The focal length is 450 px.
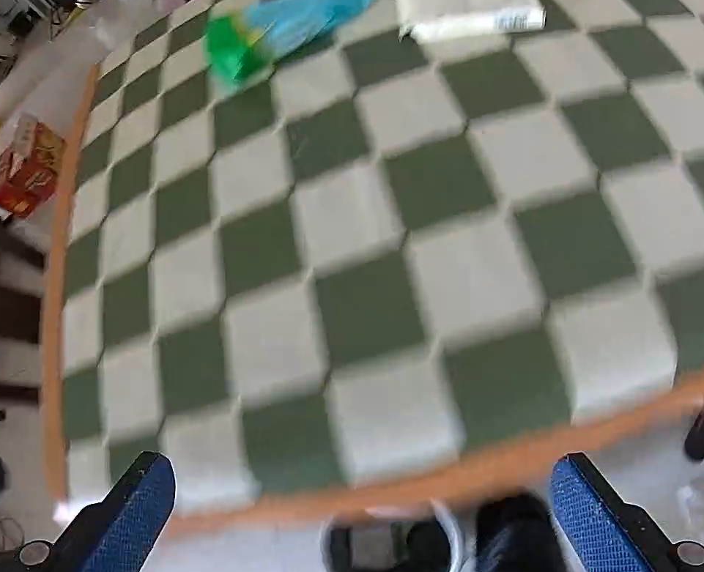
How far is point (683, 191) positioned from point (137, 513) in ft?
1.163

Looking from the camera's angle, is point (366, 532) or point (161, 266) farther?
point (366, 532)

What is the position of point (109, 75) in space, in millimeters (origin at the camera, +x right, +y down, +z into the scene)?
(-370, -330, 568)

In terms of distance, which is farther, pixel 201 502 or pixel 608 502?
pixel 201 502

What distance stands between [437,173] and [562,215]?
95 mm

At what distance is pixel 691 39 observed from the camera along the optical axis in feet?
0.951

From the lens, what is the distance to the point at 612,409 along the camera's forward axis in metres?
0.241

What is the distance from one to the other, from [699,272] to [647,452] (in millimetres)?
760

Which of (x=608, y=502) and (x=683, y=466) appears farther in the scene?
(x=683, y=466)

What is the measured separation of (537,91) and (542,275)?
0.161 metres

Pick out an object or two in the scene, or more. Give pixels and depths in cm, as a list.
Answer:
- white packet [472,4]: 35.9 cm
- white trash bin [390,562]: 78.4 cm
- green-and-white checked table [438,239]: 30.3 cm

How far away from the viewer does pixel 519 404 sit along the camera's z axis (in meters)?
0.251

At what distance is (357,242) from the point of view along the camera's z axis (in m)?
0.322

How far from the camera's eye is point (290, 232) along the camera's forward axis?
0.345 metres

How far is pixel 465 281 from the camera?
28.7 cm

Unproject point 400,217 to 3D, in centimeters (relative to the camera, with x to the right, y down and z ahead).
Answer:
(3.4, -4.9, 31.9)

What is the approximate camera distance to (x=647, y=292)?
24.4cm

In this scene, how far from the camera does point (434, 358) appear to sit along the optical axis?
0.908ft
